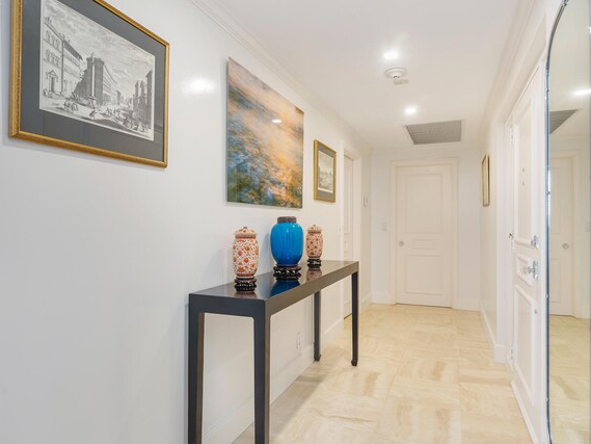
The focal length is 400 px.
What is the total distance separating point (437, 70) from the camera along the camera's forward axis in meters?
2.70

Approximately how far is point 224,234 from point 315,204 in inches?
57.2

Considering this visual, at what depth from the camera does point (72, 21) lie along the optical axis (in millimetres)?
1218

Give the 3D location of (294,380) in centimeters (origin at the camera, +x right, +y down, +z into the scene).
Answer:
(-1, 115, 291)

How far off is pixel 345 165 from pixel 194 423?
3593mm

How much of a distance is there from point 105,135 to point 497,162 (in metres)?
2.93

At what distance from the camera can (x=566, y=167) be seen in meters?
1.35

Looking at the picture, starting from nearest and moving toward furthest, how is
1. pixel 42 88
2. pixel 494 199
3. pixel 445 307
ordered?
pixel 42 88 < pixel 494 199 < pixel 445 307

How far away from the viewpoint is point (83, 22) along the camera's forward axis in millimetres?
1255

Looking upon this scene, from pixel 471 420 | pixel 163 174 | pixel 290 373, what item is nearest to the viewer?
pixel 163 174

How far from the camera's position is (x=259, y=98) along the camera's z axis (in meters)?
2.38

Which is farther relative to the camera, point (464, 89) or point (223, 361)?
point (464, 89)

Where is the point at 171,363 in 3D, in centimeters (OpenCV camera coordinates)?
(-52, 59, 167)

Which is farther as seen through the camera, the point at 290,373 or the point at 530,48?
the point at 290,373

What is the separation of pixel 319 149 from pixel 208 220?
1.78 m

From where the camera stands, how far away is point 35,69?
1.10m

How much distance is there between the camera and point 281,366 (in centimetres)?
274

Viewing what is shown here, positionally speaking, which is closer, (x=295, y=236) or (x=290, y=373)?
(x=295, y=236)

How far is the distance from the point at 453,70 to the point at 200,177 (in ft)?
6.28

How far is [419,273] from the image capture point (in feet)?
18.4

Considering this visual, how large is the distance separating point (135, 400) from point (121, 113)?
1054 millimetres

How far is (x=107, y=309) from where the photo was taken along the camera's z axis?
136 centimetres

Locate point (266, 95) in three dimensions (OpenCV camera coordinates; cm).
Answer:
(-18, -79, 248)
